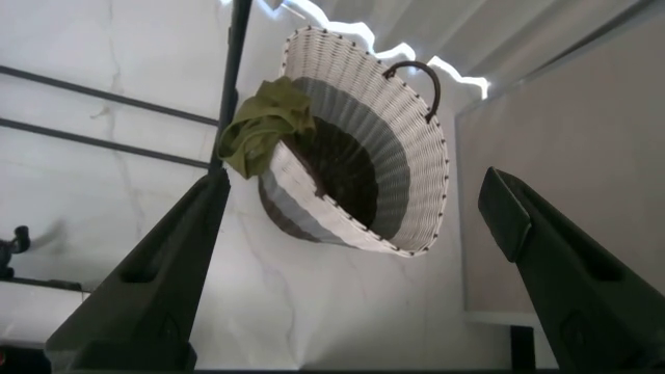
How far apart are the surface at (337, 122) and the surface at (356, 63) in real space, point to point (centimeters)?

about 22.8cm

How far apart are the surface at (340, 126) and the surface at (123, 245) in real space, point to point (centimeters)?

about 67.1cm

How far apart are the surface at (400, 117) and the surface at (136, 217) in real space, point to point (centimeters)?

about 74.1cm

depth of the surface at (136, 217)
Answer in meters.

about 0.898m

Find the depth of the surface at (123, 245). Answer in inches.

about 34.2in

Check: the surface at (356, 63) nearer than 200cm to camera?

yes

